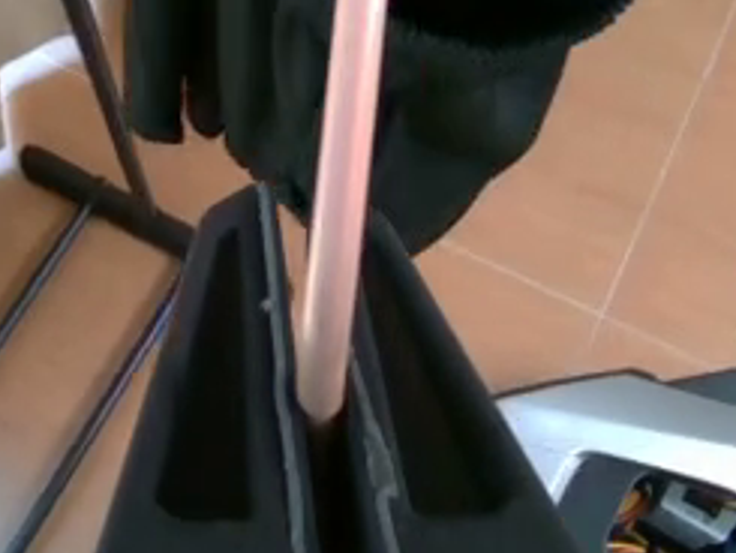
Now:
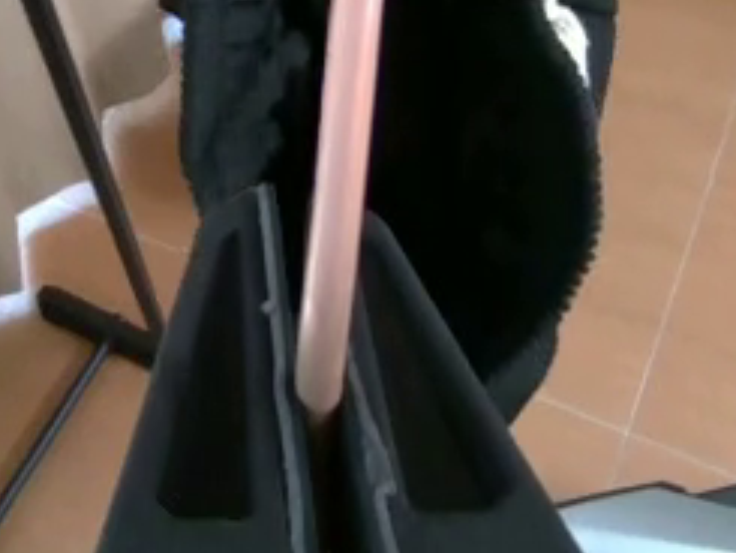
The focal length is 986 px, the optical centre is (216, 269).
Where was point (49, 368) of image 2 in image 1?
[31, 226]
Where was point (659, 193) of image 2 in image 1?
[658, 75]
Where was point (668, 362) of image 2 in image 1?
[650, 247]
